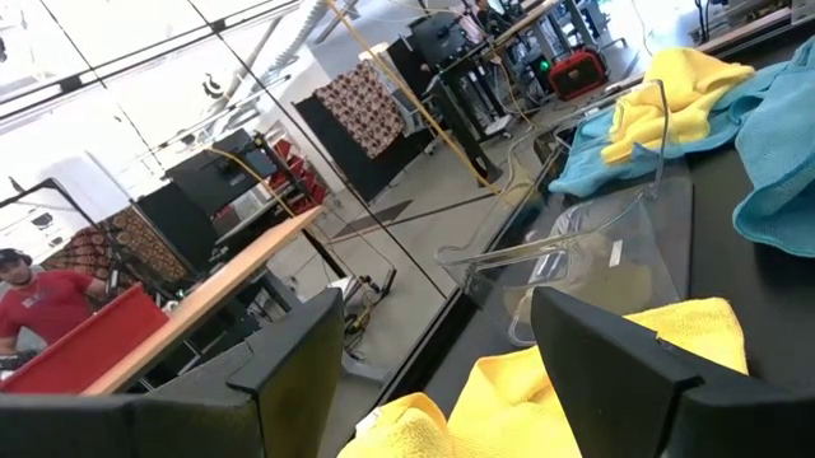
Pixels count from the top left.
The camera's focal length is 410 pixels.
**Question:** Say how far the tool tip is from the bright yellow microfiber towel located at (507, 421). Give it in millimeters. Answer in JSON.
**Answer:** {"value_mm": 182}

